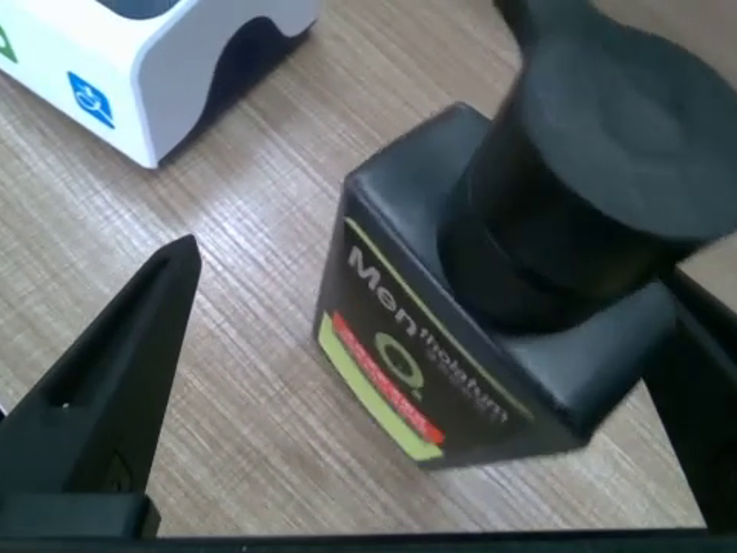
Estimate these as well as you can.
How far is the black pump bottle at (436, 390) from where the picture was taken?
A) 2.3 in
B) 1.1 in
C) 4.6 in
C
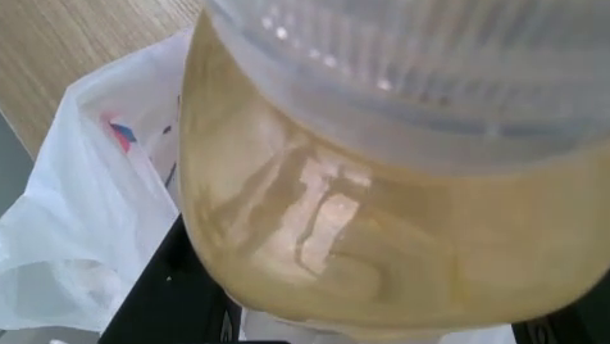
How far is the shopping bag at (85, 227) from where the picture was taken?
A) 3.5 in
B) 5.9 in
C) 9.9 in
B
